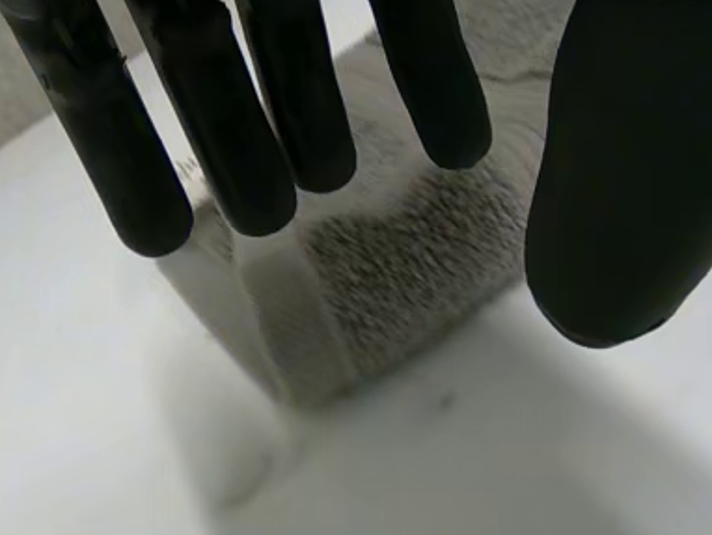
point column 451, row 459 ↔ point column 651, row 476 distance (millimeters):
42
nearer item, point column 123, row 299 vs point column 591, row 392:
point column 591, row 392
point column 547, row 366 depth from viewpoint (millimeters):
168
